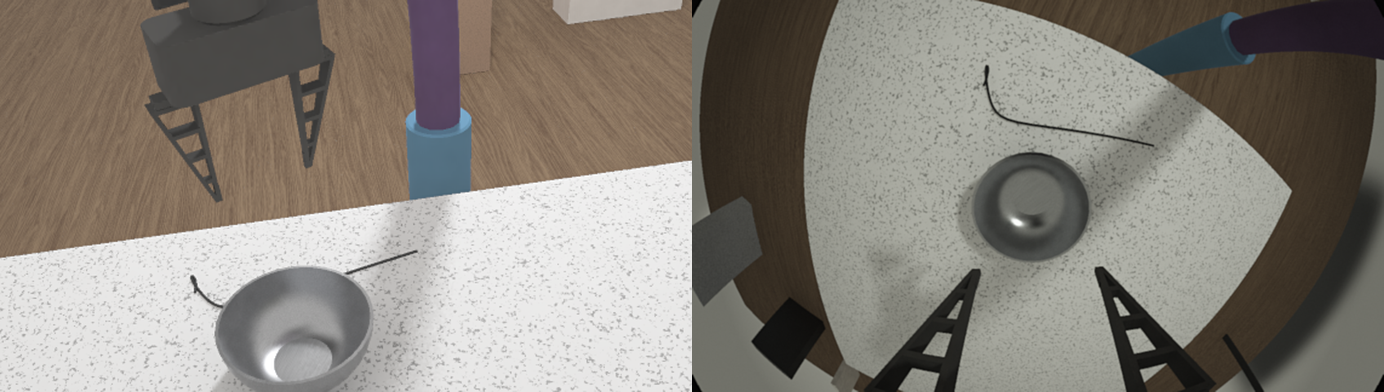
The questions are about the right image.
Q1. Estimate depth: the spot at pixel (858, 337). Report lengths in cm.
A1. 47.3 cm or so.

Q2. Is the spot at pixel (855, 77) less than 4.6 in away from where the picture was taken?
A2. No

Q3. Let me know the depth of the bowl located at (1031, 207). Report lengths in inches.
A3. 13.2 in from the camera.

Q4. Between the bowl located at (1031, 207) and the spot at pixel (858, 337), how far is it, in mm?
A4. Straight line: 655 mm.

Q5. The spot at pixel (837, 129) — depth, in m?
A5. Around 0.287 m.

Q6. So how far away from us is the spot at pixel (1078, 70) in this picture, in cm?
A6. The camera is 27.6 cm from the spot at pixel (1078, 70).

